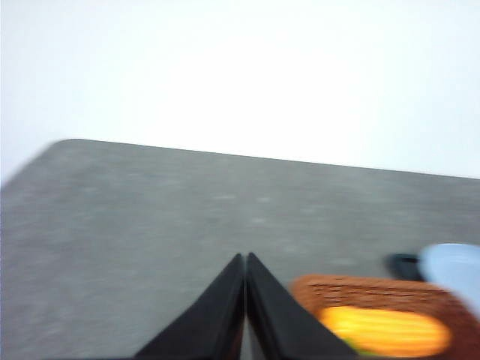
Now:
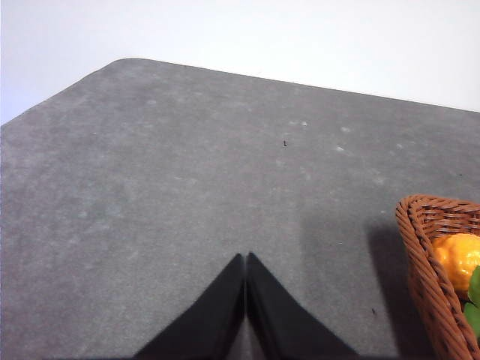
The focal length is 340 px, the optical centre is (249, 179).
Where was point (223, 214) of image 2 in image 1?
[160, 301]
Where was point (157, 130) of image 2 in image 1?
[97, 220]
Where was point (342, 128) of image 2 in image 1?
[261, 198]
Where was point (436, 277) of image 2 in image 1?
hidden
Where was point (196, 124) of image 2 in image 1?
[133, 210]
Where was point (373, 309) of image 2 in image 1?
out of view
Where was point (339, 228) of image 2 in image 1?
hidden
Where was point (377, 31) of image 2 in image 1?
[284, 111]
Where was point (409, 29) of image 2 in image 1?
[309, 108]
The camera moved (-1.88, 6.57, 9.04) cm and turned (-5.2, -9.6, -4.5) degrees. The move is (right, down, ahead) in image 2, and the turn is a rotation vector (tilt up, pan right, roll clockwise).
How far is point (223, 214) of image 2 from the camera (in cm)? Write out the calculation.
In image 1: (160, 301)
Lens distortion: small
Without the rotation = (160, 301) rotated by (5.2, 9.6, 4.5) degrees = (213, 259)
Parallax in y = 259 - 214 = 45 px
Pixels from centre = 259 - 179 = 80 px
Depth = (focal length × move down - pixels from centre × move ahead) / parallax = (340 × 6.57 - 80 × 9.04) / 45 = (2233.8 - 723.2) / 45 = 1510.6 / 45 = 33.6 cm
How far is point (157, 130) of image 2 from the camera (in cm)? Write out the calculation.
In image 1: (97, 220)
Lens distortion: small
Without the rotation = (97, 220) rotated by (5.2, 9.6, 4.5) degrees = (160, 178)
Parallax in y = 178 - 130 = 48 px
Pixels from centre = 178 - 179 = -1 px
Depth = (focal length × move down - pixels from centre × move ahead) / parallax = (340 × 6.57 - (-1) × 9.04) / 48 = (2233.8 - (-9.04)) / 48 = 2242.84 / 48 = 46.7 cm
